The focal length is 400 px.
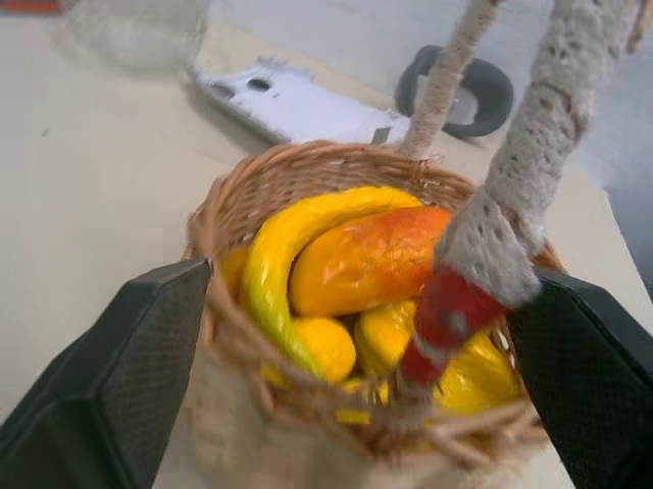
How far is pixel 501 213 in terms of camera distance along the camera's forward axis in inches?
2.82

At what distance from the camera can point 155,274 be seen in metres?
0.081

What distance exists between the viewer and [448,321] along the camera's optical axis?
0.264ft

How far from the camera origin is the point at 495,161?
7.9 centimetres

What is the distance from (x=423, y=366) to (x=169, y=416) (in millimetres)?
55

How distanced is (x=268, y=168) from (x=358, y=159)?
0.061m

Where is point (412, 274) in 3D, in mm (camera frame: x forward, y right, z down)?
(198, 45, 15)

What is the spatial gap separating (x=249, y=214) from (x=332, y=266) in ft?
0.184

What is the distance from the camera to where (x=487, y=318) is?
0.079 m

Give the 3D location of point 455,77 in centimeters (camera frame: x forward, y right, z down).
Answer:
(21.3, 7.1, -8.8)

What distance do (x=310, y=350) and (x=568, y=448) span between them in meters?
0.108

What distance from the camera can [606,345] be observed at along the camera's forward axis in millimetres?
62

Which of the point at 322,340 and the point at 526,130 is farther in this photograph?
the point at 322,340

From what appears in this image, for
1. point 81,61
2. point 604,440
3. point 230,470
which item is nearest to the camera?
point 604,440

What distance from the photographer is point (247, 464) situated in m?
0.158

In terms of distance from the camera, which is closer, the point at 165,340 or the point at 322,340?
the point at 165,340

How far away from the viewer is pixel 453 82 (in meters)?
0.215

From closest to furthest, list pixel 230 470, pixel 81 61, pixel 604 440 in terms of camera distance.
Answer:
1. pixel 604 440
2. pixel 230 470
3. pixel 81 61

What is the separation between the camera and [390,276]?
0.639 ft

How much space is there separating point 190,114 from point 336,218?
0.919 feet

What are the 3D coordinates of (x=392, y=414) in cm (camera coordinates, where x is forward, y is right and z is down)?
(10.1, 1.8, 4.3)

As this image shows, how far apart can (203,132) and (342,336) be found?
11.37 inches

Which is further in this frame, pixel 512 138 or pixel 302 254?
pixel 302 254
